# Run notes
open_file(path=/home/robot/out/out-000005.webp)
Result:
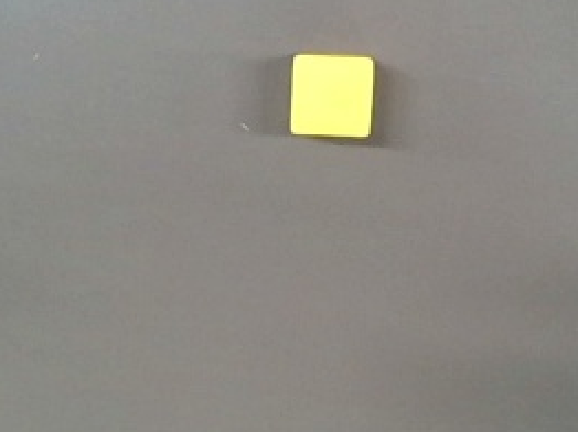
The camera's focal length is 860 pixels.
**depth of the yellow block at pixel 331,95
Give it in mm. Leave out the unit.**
532

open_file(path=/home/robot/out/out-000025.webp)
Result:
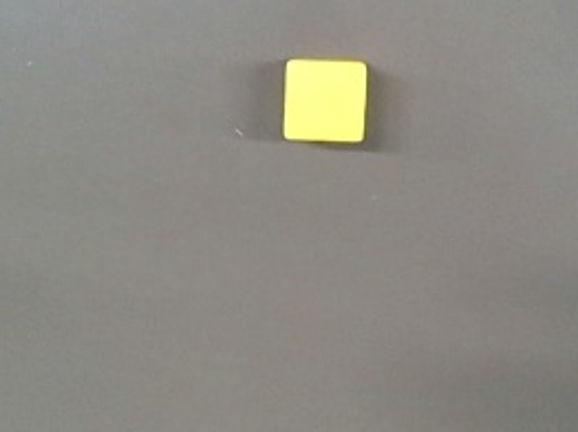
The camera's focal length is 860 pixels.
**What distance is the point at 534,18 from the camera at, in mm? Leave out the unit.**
559

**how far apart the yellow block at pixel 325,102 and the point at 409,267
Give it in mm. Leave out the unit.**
141

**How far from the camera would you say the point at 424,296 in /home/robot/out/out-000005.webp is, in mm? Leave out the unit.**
605

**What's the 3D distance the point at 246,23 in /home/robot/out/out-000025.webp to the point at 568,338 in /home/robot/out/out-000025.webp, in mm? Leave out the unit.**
315

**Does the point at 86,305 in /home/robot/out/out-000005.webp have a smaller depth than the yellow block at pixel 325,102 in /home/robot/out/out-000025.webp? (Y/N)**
N

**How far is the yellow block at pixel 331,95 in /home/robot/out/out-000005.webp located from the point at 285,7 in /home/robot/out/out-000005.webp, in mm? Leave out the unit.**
82

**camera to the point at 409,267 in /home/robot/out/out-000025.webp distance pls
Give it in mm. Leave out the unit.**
600

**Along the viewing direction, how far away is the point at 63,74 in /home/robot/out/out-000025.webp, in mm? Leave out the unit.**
591

